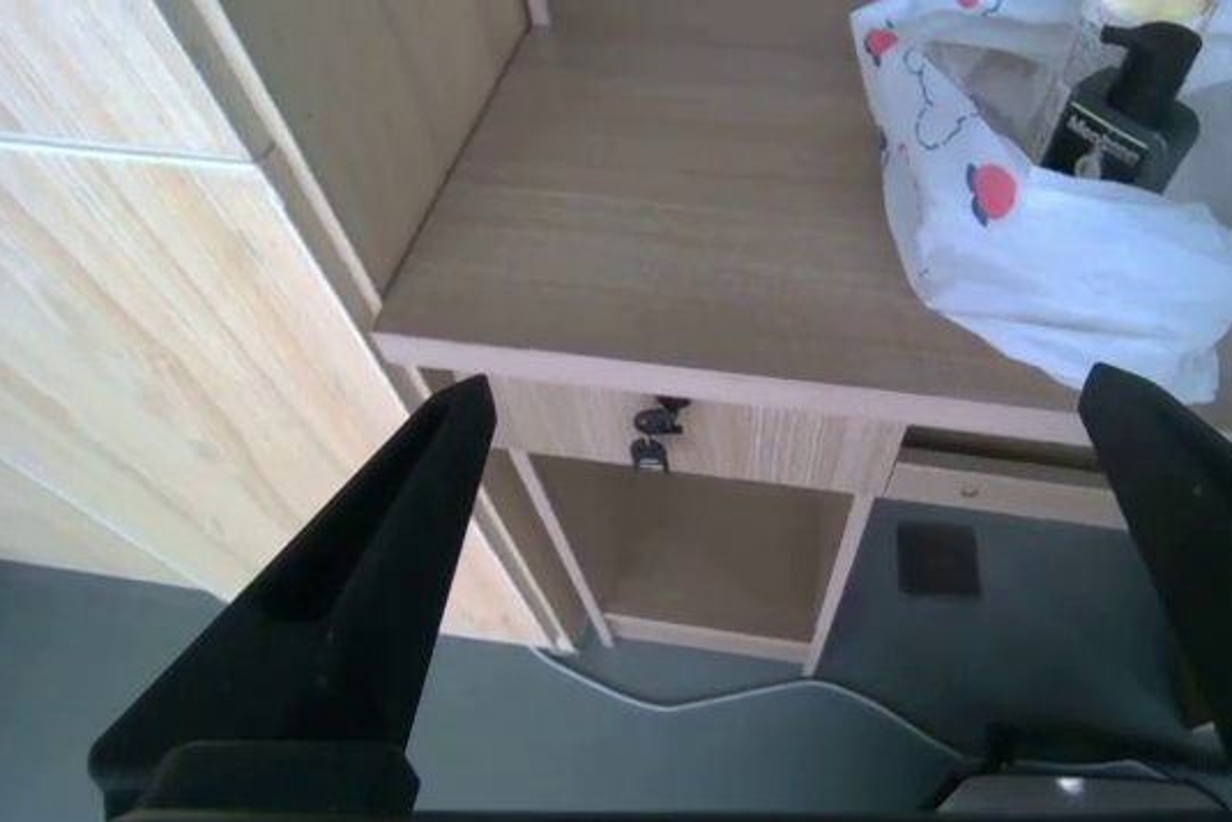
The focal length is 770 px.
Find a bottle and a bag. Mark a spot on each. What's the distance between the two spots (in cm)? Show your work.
Bottle: pixel (1124, 134), depth ≈ 39.3 cm
Bag: pixel (1094, 272), depth ≈ 35.9 cm
Difference across the image ≈ 8.6 cm
Depth difference = 39.3 - 35.9 = 3.4 cm
Total distance = √(difference across the image² + depth difference²) = √(8.6² + 3.4²) = 9.2 cm
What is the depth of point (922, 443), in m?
0.512
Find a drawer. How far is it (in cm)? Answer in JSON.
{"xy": [788, 447], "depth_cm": 51.0}
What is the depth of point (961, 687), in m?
1.022
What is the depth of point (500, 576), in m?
0.774
